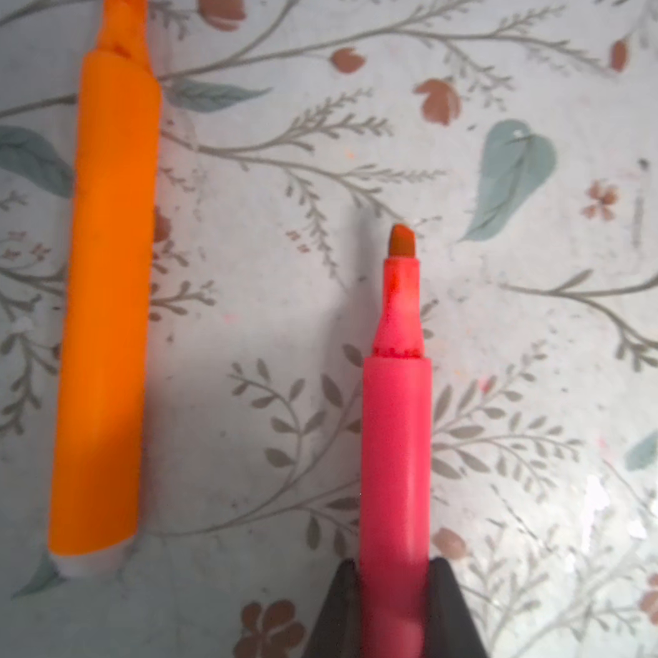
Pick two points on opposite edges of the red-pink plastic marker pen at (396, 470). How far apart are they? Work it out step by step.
True size ≈ 1.4 cm
Endpoints: (361, 470), (430, 471)
Size in pixels = √((430 − 361)² + (471 − 470)²) = 69 px
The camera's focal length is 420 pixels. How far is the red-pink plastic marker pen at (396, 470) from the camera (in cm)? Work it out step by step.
Depth = focal length × true size ÷ size in pixels = 420 × 1.4 ÷ 69 = 8.5 cm
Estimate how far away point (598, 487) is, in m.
0.112
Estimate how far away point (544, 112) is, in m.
0.111
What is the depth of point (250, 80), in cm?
10.1
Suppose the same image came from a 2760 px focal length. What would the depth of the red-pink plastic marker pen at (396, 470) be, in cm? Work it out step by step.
Depth = focal length × true size ÷ size in pixels = 2760 × 1.4 ÷ 69 = 56.0 cm
